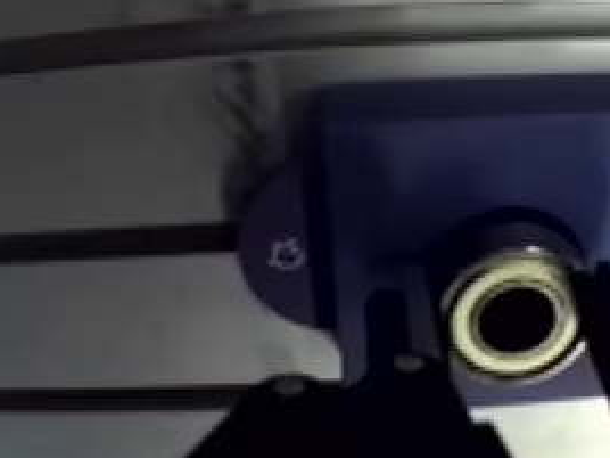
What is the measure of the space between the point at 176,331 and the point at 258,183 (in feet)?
0.161

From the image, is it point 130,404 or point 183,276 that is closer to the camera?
point 183,276

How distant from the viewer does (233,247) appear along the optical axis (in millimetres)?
216

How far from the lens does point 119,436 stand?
0.803 feet

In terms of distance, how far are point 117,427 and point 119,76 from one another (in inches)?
4.13

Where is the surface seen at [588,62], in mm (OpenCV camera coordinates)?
(63, -37, 186)

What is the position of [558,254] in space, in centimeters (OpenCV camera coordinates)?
(5.1, 0.5, 17.0)

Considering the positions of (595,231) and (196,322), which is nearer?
(595,231)

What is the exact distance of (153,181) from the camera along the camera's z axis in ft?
0.671

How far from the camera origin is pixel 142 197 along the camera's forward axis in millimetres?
206

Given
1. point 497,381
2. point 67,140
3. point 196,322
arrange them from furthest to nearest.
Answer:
point 196,322, point 67,140, point 497,381

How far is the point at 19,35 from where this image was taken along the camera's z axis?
186mm

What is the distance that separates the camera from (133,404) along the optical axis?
0.794 ft

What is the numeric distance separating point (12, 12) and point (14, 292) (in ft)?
0.248

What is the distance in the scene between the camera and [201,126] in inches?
7.78

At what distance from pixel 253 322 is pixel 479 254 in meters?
0.072

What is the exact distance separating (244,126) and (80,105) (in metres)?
0.038

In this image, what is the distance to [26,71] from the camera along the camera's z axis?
0.192 metres

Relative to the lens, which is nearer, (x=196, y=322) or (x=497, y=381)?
(x=497, y=381)

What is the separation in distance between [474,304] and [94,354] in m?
0.109

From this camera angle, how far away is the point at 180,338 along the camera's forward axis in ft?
0.743

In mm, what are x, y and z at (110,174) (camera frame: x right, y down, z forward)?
(-46, -13, 204)

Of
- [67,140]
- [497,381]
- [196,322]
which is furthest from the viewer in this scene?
[196,322]
